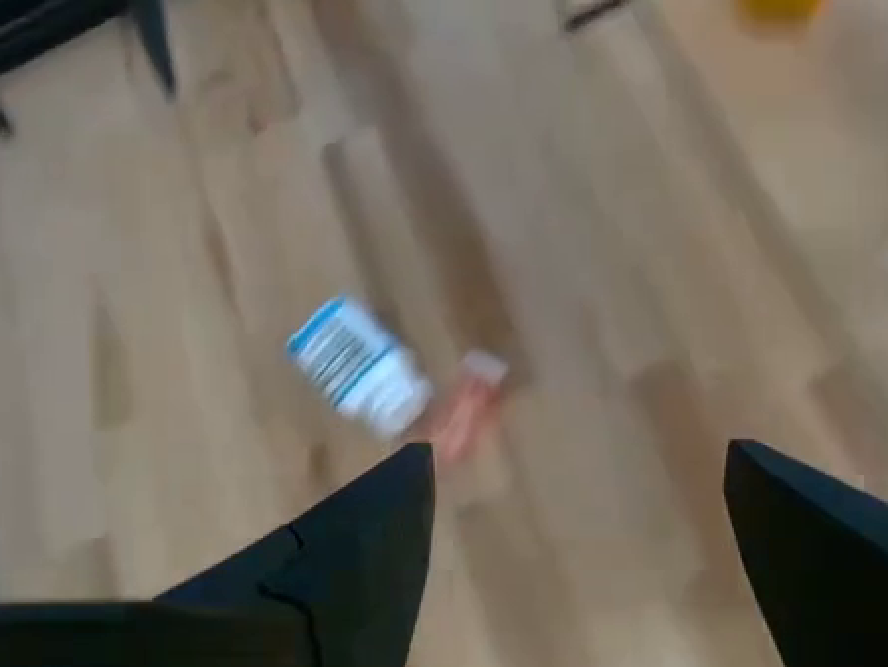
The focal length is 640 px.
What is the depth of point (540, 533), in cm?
37.5
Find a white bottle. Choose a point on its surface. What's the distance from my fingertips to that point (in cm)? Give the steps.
Where the fingertips would meet: pixel (591, 466), depth: about 10.9 cm
White bottle: pixel (351, 357), depth: about 38.1 cm
Forward = object depth - fingertip depth = 38.1 - 10.9 = 27.2 cm
Right of the fingertips: about -11.6 cm
Down from the fingertips: about -1.8 cm
Distance = sqrt(forward^2 + right^2 + down^2) = sqrt(27.2^2 + (-11.6)^2 + (-1.8)^2) = 29.6 cm
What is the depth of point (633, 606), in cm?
35.5
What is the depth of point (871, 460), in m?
0.355
